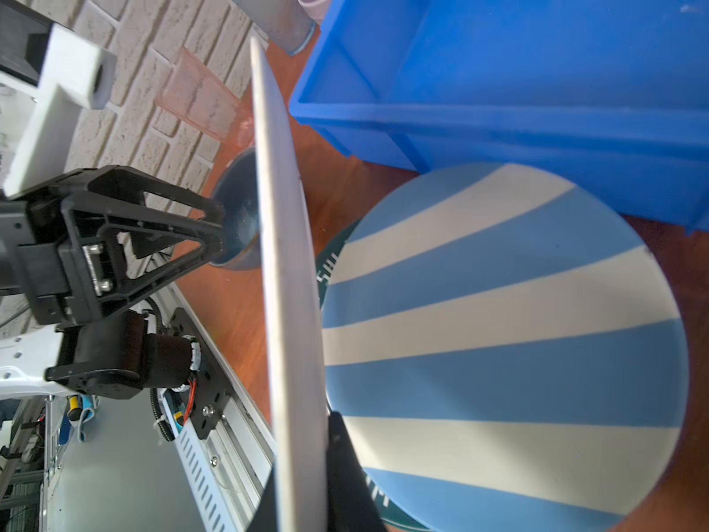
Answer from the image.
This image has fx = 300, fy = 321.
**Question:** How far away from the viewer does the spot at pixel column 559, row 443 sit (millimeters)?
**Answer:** 137 mm

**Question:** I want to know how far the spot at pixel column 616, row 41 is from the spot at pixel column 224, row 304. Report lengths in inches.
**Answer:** 17.3 in

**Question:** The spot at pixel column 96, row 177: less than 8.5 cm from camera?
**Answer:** no

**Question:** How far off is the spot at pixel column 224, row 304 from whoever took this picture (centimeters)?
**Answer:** 40.0 cm

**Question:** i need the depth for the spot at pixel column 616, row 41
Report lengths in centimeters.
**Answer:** 21.8 cm

